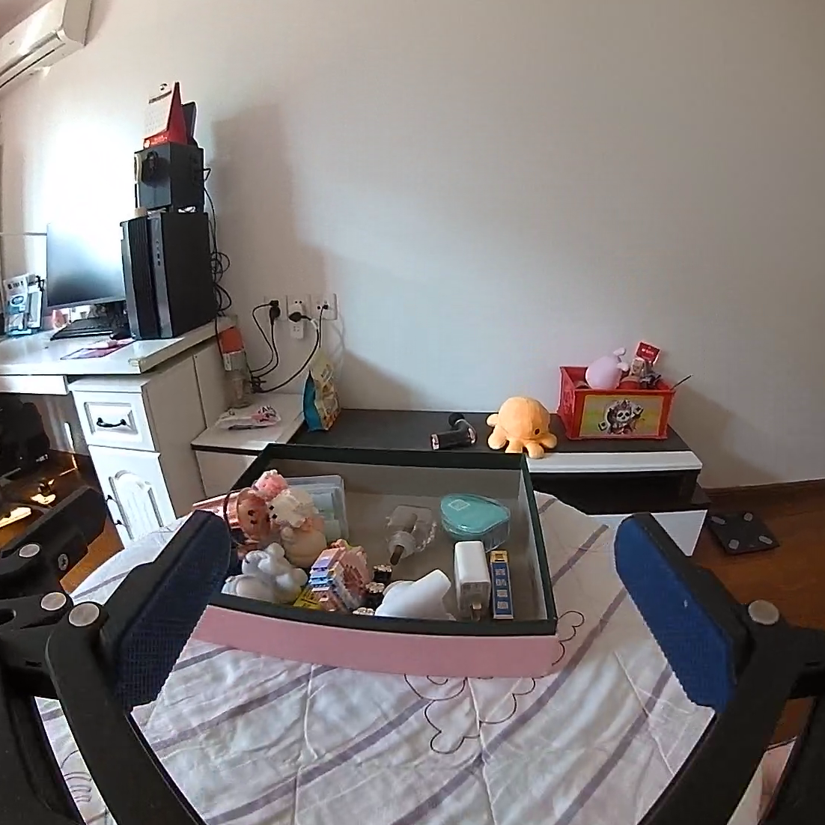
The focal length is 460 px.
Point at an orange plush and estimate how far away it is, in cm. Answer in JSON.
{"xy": [521, 421], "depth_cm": 121.9}
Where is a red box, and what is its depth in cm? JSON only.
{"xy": [624, 411], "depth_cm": 126.3}
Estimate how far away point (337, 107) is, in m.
1.27
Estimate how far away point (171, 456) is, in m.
1.15
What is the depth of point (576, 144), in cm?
123.9
